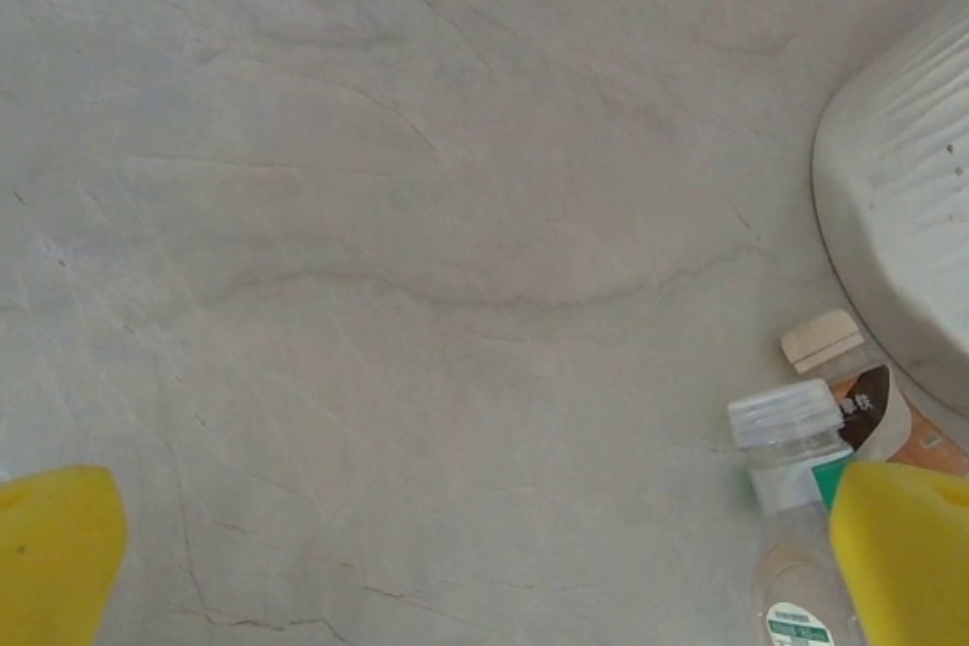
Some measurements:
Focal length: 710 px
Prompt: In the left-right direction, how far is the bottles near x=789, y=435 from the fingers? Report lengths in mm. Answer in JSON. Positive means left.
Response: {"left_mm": -122}

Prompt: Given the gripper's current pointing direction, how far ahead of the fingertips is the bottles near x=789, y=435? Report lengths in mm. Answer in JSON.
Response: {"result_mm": 142}

